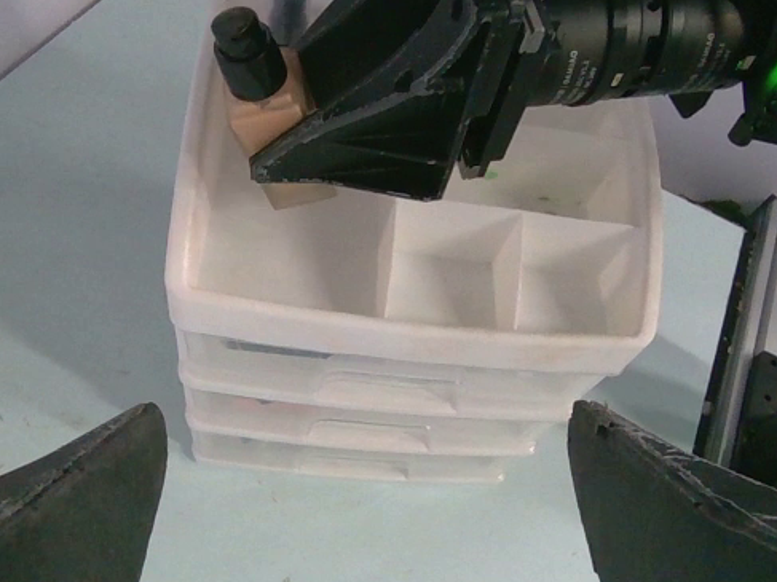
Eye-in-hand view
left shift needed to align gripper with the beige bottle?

yes

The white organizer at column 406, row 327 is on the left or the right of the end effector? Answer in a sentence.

To reach the white organizer at column 406, row 327, the hand has to go right.

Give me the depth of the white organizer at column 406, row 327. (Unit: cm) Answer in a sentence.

The distance between the lens and the white organizer at column 406, row 327 is 31.7 cm.

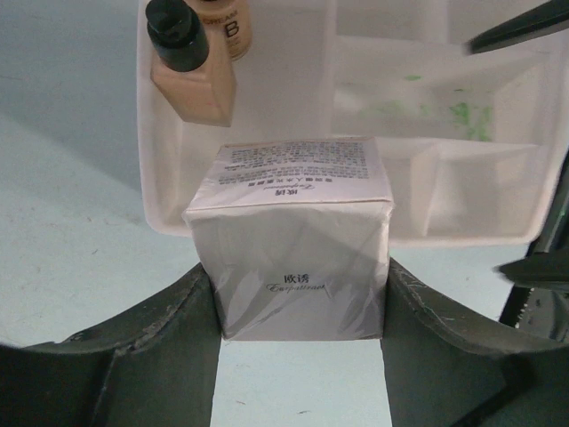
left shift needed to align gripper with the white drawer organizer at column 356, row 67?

no

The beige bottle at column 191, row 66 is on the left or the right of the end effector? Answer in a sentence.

To reach the beige bottle at column 191, row 66, the hand has to go left.

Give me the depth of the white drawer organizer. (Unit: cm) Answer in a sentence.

The distance between the lens and the white drawer organizer is 23.3 cm.

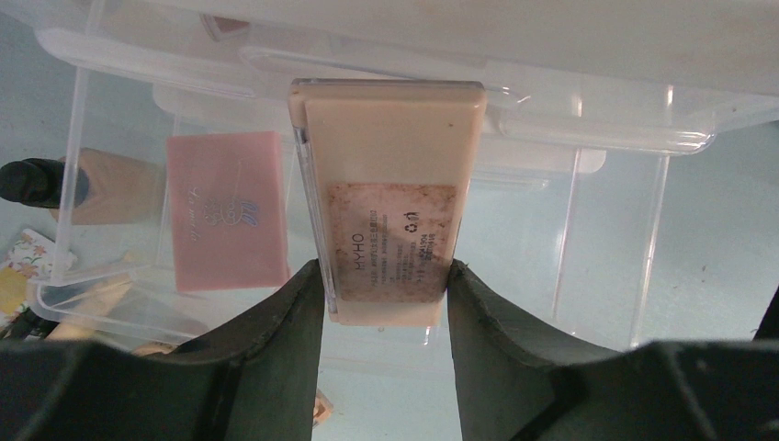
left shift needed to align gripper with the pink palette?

yes

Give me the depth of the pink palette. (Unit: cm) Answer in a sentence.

The distance between the lens and the pink palette is 18.2 cm.

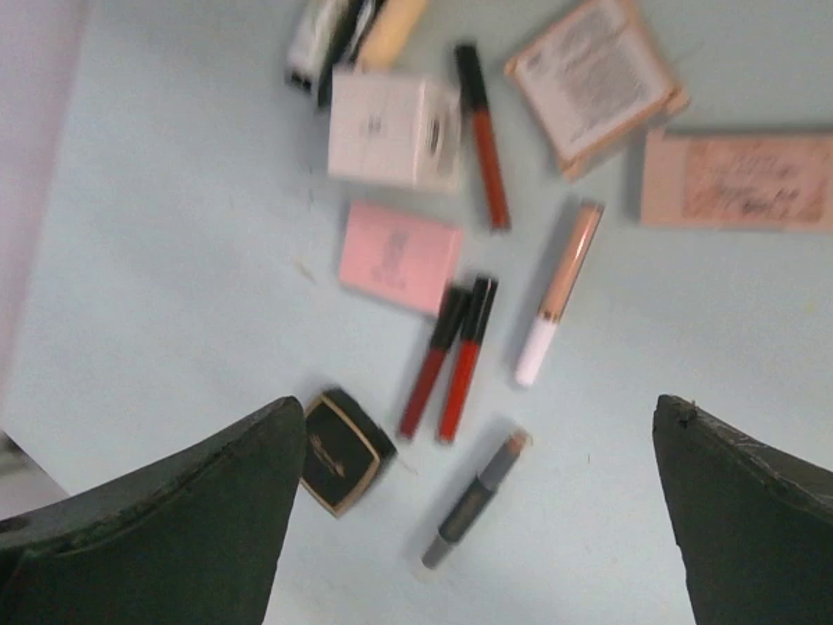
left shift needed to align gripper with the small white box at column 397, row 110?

yes

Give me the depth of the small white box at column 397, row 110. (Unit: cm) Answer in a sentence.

The distance between the lens and the small white box at column 397, row 110 is 30.2 cm.

